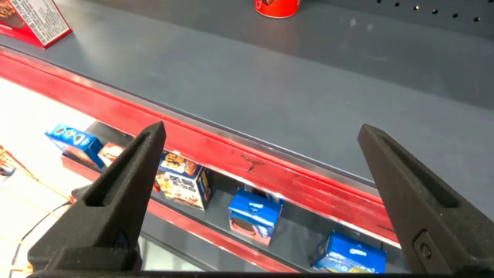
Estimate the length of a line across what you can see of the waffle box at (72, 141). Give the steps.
Actual size: about 14.0 cm
Edges: (49, 131), (98, 152)
Size in the image = sqrt((98 - 49)^2 + (152 - 131)^2) = 53 px
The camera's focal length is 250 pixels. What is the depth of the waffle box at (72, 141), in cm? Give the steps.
Distance = focal length * actual size / size in the image = 250 * 14.0 / 53 = 66.0 cm
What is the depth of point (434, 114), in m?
0.292
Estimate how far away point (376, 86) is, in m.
0.314
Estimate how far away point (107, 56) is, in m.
0.326
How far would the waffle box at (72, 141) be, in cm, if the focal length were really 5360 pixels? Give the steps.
Distance = focal length * actual size / size in the image = 5360 * 14.0 / 53 = 1415.8 cm
